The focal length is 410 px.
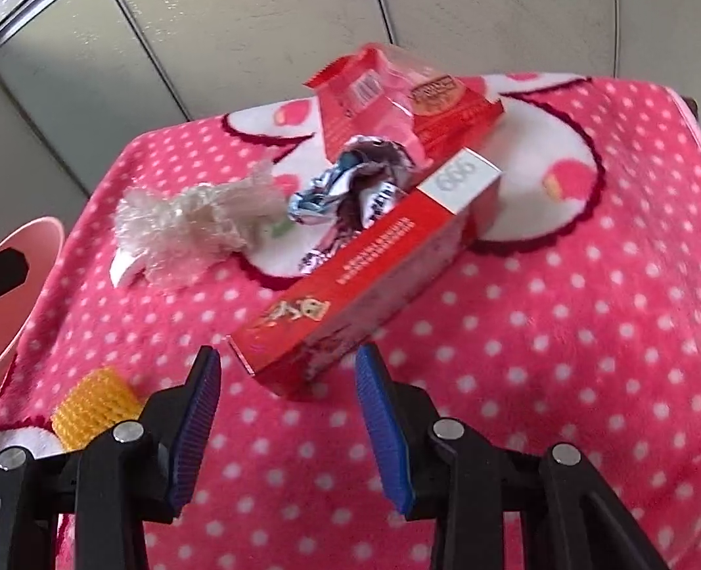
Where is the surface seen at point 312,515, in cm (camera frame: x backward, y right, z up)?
(-14.4, -1.2, -9.3)

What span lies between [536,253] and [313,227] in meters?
0.126

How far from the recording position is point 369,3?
493 mm

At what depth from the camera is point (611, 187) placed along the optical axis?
0.185 meters

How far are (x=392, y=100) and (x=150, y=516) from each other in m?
0.272

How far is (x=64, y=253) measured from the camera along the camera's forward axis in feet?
0.872

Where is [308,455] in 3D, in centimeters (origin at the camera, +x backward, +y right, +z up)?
(-16.1, -1.6, -7.2)

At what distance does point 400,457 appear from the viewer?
77 mm

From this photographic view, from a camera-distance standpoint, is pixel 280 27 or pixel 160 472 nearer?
pixel 160 472

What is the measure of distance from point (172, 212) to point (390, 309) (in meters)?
0.131

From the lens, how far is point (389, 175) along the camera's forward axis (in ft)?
0.621

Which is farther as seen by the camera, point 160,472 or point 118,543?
point 160,472

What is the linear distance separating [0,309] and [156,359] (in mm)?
361

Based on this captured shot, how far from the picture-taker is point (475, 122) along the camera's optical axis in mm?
207

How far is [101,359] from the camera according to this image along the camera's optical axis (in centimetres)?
21.8

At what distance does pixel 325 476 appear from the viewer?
0.503ft

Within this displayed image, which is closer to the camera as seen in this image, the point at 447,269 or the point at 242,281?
the point at 447,269

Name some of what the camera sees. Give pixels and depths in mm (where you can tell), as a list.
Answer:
- pink dotted blanket [523, 365]: 159 mm
- crumpled clear wrap [188, 228]
- red box [359, 280]: 157 mm
- foil wrapper [345, 194]: 178 mm
- torn red packet [398, 104]
